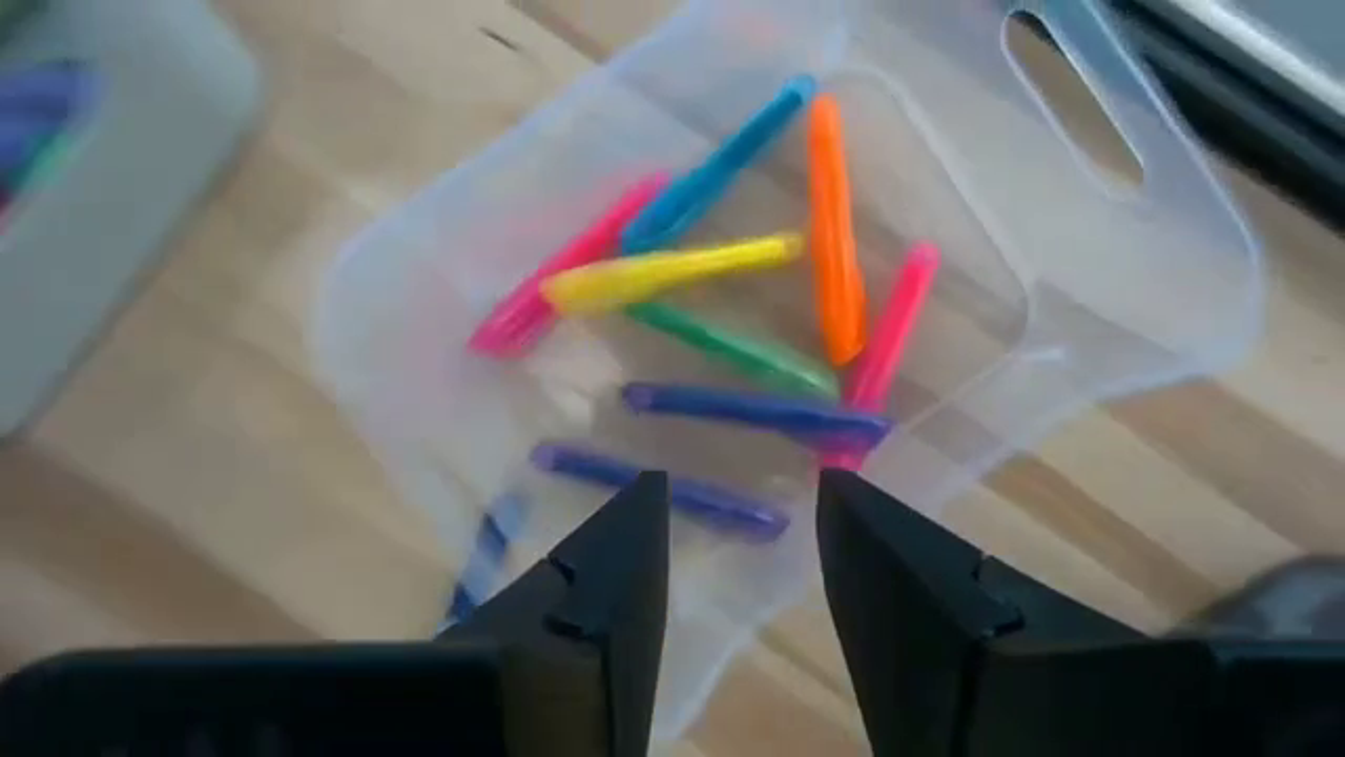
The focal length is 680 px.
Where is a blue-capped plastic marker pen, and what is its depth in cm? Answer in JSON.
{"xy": [694, 192], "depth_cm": 21.9}
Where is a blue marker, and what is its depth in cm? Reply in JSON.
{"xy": [837, 430], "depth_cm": 21.8}
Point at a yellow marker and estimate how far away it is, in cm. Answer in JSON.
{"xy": [618, 282], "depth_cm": 21.0}
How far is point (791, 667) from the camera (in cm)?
23.3
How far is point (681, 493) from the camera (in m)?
0.23
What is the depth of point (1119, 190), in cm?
22.7
